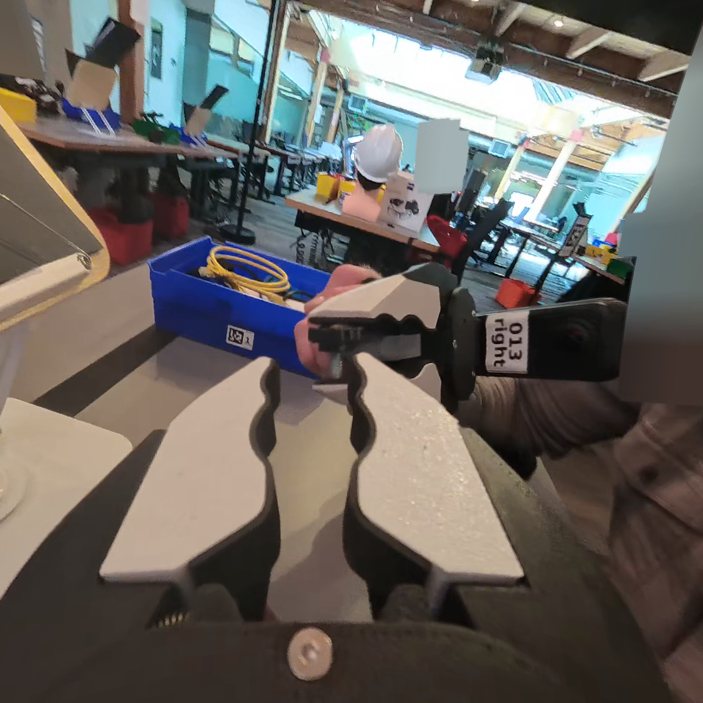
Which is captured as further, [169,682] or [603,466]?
[603,466]

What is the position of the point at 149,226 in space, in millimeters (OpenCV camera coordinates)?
(-1444, -869, 2643)

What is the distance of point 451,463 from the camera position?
3.28 inches

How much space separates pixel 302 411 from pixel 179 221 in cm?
338.6

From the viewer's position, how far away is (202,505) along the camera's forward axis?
68 mm

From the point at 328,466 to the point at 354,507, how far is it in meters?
0.361

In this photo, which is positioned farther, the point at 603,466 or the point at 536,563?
the point at 603,466

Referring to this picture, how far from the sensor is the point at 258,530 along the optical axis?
0.065 m

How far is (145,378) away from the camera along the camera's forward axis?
447 mm

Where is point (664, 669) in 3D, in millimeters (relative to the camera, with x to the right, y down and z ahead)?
(212, 219, 262)

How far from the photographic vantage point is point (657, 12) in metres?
3.639

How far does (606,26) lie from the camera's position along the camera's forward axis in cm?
377.1

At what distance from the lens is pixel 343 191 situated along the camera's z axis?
2.233m

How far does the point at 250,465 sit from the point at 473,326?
22.1 centimetres

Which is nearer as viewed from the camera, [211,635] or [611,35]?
[211,635]

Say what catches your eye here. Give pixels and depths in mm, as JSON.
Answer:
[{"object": "blue bin", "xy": [222, 310], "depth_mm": 525}, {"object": "grey table", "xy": [124, 408], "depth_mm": 392}, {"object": "bolt", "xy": [334, 368], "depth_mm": 155}]

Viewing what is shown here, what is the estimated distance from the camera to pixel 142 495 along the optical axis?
68mm

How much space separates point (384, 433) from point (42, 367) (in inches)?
19.12
